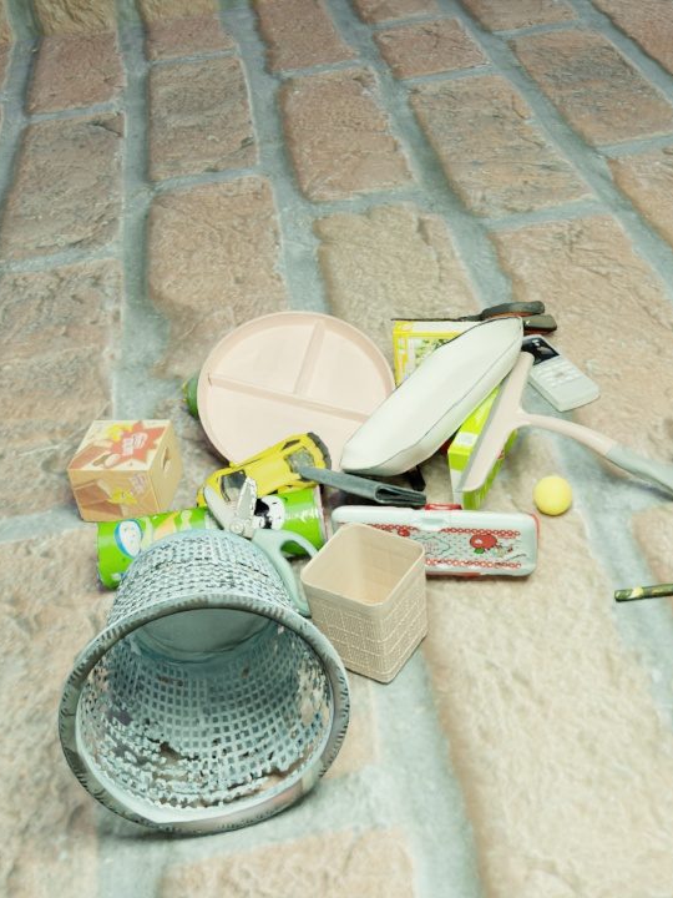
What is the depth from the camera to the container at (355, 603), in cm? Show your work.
Edges: (366, 525), (366, 677)
Actual span across the view: about 14.1 cm
Span in the image = 677 - 525 = 152 px
Focal length: about 1140 px
Depth = focal length * actual span / span in the image = 1140 * 14.1 / 152 = 105.8 cm
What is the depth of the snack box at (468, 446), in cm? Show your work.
Edges: (501, 390), (452, 485)
Actual span across the view: about 11.8 cm
Span in the image = sqrt((501 - 452)^2 + (485 - 390)^2) = 107 px
Depth = focal length * actual span / span in the image = 1140 * 11.8 / 107 = 125.7 cm
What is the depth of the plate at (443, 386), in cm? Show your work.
Edges: (514, 317), (364, 474)
Actual span across the view: about 24.0 cm
Span in the image = sqrt((514 - 364)^2 + (474 - 317)^2) = 217 px
Depth = focal length * actual span / span in the image = 1140 * 24.0 / 217 = 126.1 cm
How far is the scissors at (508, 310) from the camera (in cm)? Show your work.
Edges: (396, 319), (555, 330)
Actual span across the view: about 20.0 cm
Span in the image = sqrt((555 - 396)^2 + (330 - 319)^2) = 159 px
Depth = focal length * actual span / span in the image = 1140 * 20.0 / 159 = 143.4 cm
